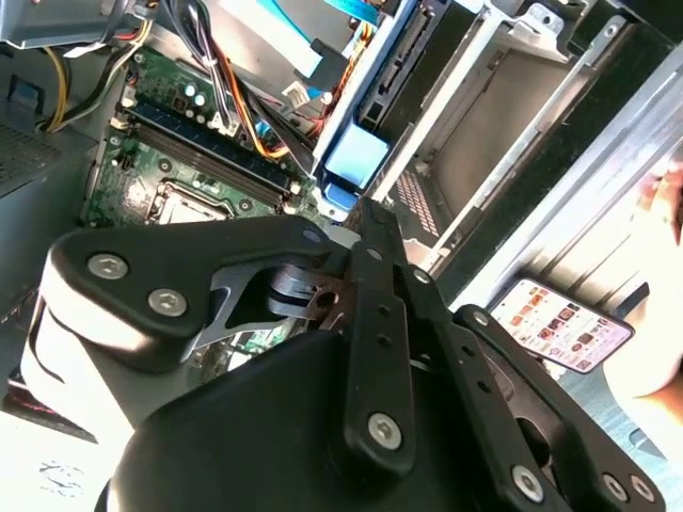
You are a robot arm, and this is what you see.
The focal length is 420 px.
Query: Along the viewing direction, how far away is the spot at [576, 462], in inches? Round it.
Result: 3 inches.
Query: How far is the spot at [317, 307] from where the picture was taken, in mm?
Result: 114 millimetres.
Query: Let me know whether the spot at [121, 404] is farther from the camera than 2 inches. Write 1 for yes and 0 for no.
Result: 1
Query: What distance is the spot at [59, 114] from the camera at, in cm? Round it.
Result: 32 centimetres.
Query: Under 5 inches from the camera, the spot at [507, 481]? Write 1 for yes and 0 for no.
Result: 1
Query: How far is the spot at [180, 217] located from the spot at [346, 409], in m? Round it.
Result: 0.35 metres.
